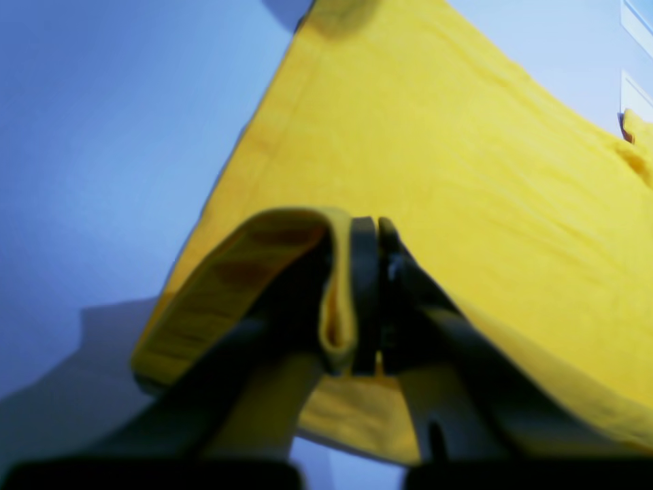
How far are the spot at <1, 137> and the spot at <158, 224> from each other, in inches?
approx. 3 in
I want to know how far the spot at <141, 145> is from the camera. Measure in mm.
approx. 202 mm
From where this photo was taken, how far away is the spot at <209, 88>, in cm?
approx. 22 cm
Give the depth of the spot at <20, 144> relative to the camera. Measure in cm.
approx. 18 cm
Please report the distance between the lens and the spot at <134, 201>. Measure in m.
approx. 0.19 m
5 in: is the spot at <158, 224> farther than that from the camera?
yes
